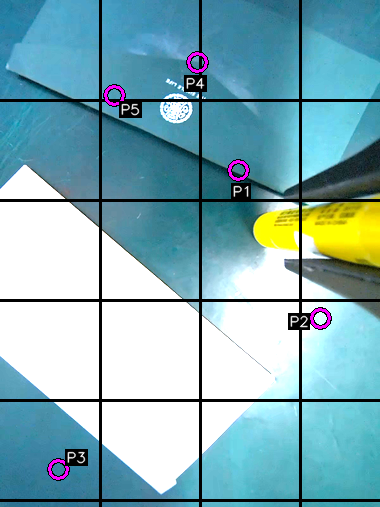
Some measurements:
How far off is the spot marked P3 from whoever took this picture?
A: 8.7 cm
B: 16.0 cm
B
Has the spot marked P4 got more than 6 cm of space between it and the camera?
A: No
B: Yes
B
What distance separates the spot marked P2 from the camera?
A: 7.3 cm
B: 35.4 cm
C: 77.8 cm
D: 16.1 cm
D
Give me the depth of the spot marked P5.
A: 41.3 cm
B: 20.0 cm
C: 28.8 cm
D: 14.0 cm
D
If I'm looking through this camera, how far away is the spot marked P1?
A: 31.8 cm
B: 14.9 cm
B
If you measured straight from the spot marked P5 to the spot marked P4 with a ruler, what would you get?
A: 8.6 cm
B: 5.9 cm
B
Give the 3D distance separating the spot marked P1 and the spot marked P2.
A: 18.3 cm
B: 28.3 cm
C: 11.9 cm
C
